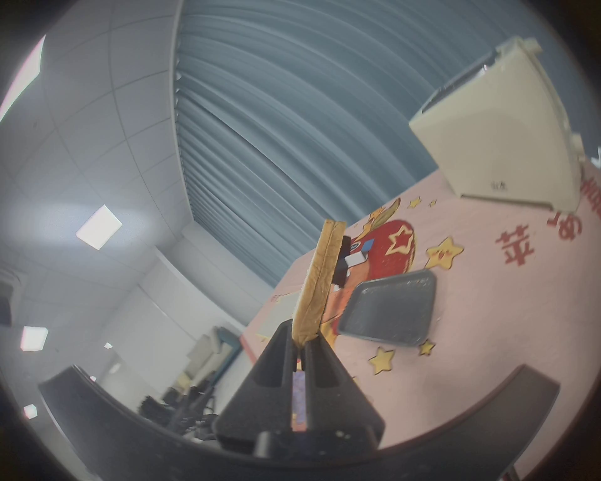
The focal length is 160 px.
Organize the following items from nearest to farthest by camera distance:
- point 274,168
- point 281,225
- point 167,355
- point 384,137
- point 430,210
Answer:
1. point 430,210
2. point 384,137
3. point 274,168
4. point 281,225
5. point 167,355

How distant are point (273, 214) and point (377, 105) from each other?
129.2cm

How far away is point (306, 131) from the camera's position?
2.779 ft

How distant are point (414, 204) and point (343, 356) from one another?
358 mm

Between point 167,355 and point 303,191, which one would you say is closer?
point 303,191

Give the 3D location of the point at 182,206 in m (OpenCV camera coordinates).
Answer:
(-2.367, -0.672, 2.788)

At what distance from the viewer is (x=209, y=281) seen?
10.844ft

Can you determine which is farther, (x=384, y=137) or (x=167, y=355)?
(x=167, y=355)

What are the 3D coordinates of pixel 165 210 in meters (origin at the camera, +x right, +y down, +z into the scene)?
(-2.433, -0.540, 2.371)

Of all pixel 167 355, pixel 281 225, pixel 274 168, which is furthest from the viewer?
pixel 167 355

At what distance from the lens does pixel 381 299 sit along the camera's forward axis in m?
0.223

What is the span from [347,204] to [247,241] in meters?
1.900

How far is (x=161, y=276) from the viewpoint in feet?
9.584

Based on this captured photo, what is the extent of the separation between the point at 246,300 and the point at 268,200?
277.8 cm

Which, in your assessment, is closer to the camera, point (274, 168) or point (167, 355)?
point (274, 168)

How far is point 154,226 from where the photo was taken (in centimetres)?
235.5

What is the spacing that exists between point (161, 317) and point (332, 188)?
13.660ft

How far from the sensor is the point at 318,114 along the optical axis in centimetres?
74.1

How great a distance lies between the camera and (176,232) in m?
3.150

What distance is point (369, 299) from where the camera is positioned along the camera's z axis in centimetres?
24.2

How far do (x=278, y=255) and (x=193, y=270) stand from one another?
7.776 feet

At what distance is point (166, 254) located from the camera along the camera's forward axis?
10.231 ft

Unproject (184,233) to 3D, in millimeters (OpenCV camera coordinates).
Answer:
(-2751, -171, 3350)
